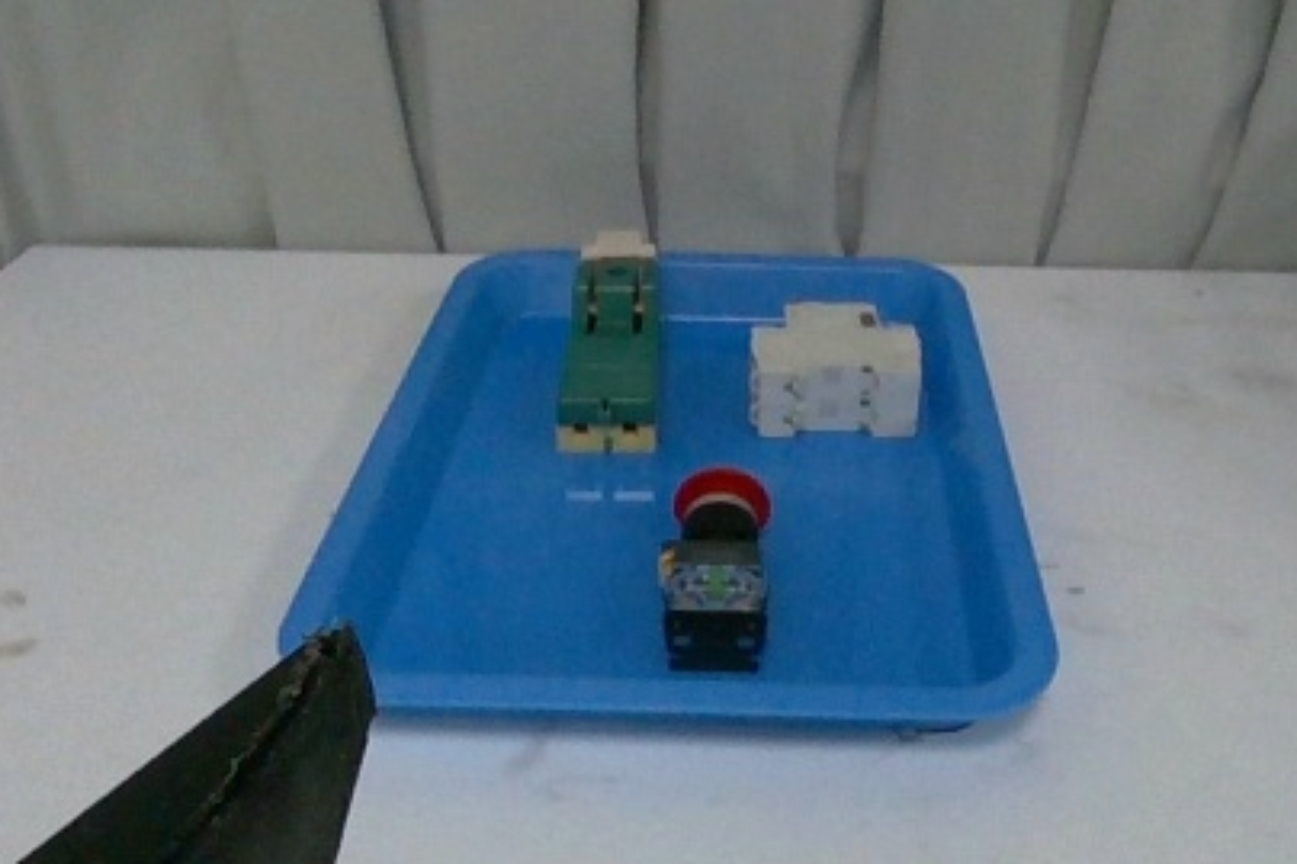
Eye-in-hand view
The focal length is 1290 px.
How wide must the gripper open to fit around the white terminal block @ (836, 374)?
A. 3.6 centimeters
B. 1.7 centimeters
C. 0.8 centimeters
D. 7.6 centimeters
D
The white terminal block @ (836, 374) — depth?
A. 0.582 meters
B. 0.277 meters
A
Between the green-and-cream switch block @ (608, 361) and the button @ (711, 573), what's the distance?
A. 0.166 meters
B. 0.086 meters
A
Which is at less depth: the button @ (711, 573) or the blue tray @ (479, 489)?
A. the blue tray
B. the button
B
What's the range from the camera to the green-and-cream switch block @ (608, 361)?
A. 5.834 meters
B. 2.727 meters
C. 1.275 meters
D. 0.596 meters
D
